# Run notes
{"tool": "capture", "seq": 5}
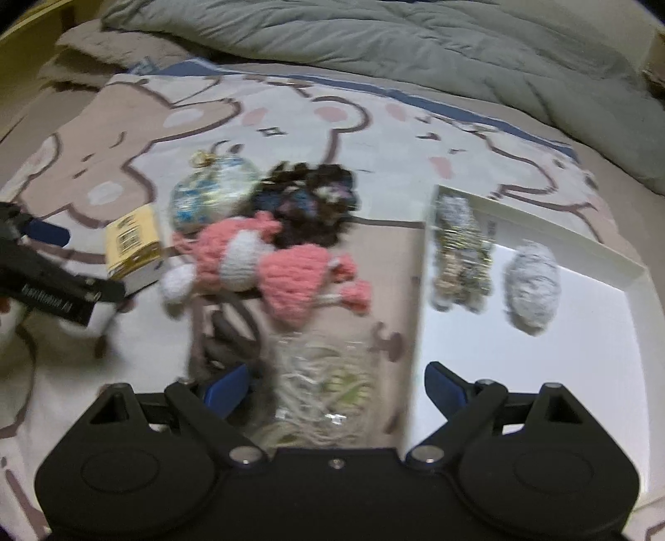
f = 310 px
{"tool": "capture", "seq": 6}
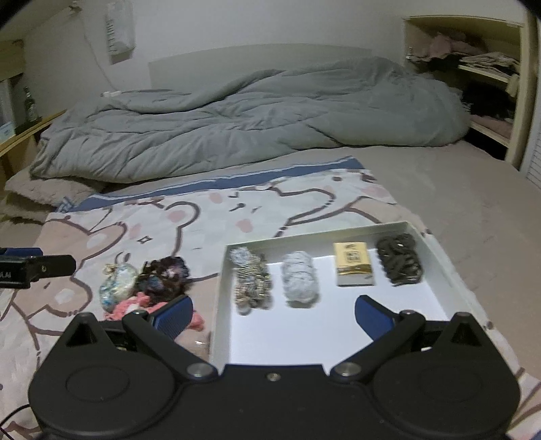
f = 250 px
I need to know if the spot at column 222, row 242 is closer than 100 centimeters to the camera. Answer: Yes
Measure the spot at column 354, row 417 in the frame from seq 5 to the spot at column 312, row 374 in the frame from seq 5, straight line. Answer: 3.6 centimeters
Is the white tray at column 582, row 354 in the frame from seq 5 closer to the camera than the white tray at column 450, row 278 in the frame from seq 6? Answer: Yes
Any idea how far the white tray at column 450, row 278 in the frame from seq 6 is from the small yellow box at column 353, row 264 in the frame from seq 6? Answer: 14.9 centimeters
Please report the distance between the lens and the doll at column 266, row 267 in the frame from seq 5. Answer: 20.9 centimeters
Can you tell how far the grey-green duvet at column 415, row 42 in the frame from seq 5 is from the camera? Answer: 49.9 centimeters
